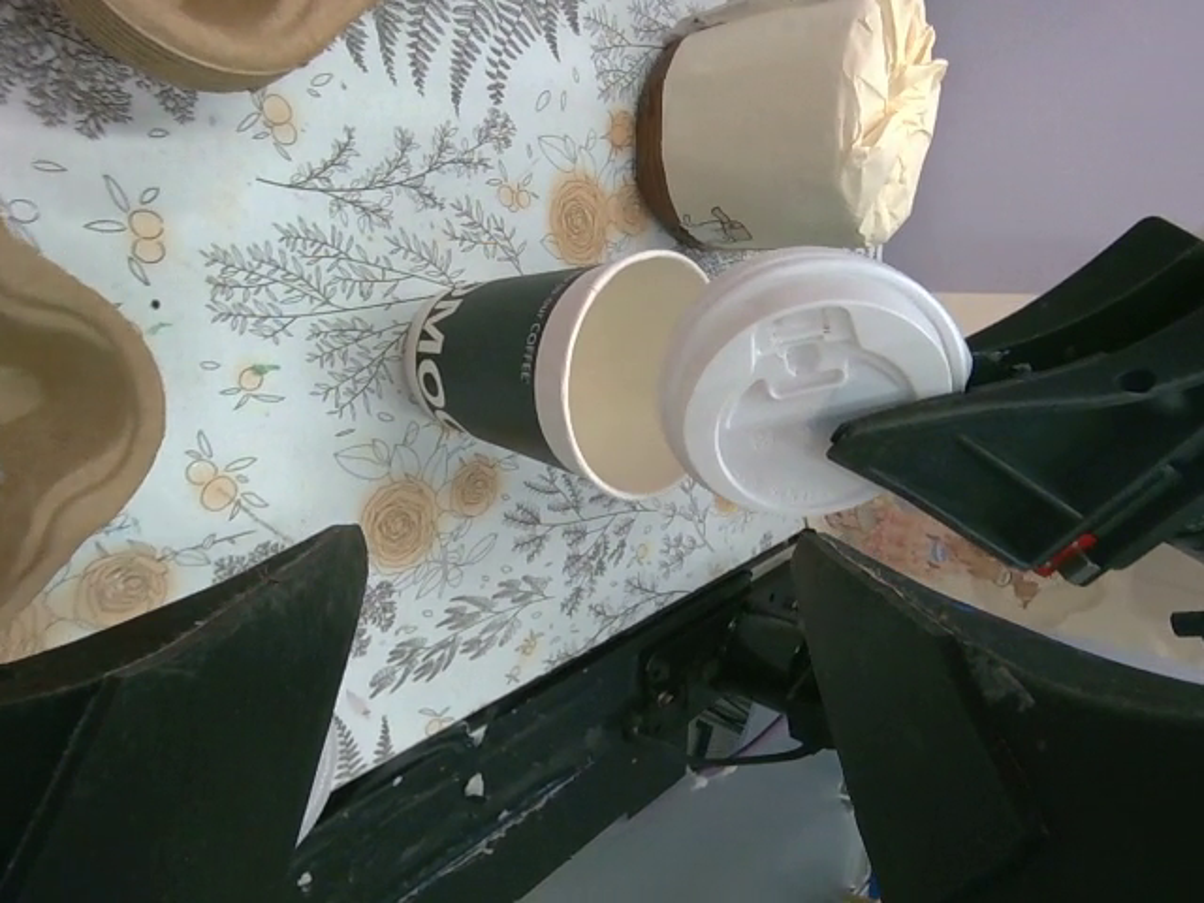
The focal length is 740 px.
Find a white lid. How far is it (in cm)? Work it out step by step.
Position in the image: (804, 339)
Opposite edges: (713, 489), (891, 268)
Size in pixels = sqrt((891 - 713)**2 + (489 - 268)**2) = 284 px
Physical size ~ 8.0 cm
Depth = focal length * physical size / size in pixels = 740 * 8.0 / 284 = 20.8 cm
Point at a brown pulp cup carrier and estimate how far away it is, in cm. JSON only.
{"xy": [81, 390], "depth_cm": 20.6}
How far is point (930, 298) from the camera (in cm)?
20.2
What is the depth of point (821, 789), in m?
0.722
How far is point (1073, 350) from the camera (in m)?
0.220
